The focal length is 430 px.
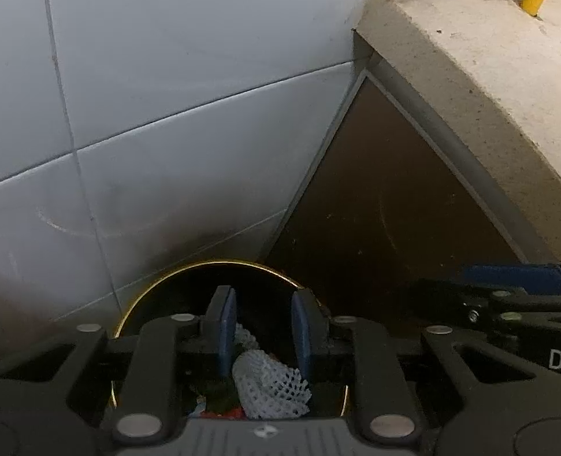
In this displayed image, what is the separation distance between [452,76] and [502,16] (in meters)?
0.125

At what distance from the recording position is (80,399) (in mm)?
70

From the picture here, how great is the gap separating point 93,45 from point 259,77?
121mm

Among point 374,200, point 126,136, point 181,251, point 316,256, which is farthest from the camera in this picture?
point 316,256

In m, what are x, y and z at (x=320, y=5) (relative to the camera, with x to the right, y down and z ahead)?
(0.026, -0.136, 0.239)

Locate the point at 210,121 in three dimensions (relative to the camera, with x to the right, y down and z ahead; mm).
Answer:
(-47, -70, 275)

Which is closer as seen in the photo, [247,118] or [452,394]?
[452,394]

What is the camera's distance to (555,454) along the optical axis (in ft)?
0.158

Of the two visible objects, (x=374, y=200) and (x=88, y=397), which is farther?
(x=374, y=200)

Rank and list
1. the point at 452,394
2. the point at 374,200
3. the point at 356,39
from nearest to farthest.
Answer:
the point at 452,394 < the point at 356,39 < the point at 374,200

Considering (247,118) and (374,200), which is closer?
(247,118)

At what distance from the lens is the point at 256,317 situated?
0.517 m

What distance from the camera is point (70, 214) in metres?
0.267

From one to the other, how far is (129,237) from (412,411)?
314 mm

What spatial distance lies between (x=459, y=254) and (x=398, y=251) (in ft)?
0.238

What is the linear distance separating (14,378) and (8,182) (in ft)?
0.584

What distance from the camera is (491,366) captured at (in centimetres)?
8.0

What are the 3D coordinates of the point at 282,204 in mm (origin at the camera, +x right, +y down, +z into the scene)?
(3, -26, 476)

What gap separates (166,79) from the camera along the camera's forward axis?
0.220 m

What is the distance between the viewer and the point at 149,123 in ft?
0.800

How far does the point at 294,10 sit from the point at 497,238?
0.203m

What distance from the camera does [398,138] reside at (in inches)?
12.63

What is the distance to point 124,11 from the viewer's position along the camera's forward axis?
0.546 feet
